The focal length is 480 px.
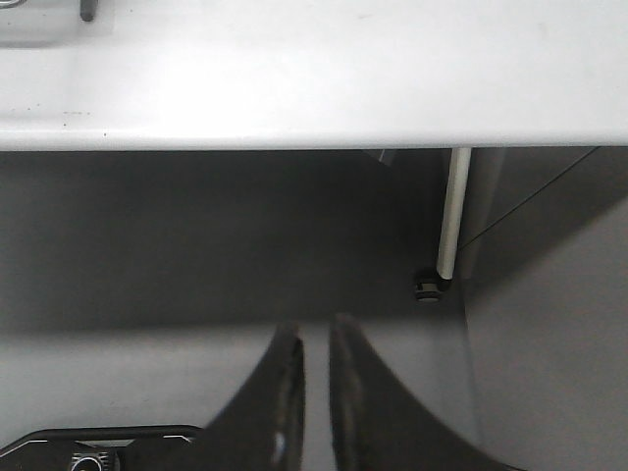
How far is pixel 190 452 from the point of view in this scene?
0.065 meters

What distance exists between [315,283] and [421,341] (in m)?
0.273

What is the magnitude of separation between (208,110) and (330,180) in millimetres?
768

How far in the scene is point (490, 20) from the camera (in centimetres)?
46.4

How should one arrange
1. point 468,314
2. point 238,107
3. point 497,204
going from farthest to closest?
point 468,314 > point 497,204 > point 238,107

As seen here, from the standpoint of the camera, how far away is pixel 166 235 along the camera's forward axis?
3.607 ft

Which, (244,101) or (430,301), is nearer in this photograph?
(244,101)

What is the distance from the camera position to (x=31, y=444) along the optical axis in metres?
0.930

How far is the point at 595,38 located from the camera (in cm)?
46.9

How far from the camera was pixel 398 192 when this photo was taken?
117.3 centimetres

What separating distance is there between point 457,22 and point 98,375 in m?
0.972

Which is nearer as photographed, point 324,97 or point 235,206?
point 324,97

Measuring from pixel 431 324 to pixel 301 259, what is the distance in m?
0.330

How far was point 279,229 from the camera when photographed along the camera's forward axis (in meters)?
1.125

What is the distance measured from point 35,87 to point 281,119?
20.1 cm

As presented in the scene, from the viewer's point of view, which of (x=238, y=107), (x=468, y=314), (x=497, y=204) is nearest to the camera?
(x=238, y=107)

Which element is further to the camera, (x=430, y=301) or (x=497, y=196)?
(x=430, y=301)

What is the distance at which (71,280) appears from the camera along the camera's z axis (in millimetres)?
1071

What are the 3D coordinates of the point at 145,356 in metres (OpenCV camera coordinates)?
(-0.358, 0.288, 1.055)

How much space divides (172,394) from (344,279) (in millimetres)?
452

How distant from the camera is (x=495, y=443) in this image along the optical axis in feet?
3.111

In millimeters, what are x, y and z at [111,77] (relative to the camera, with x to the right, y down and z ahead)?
(-167, -123, 409)

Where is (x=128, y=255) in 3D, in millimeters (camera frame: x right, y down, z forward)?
(-410, 71, 1088)
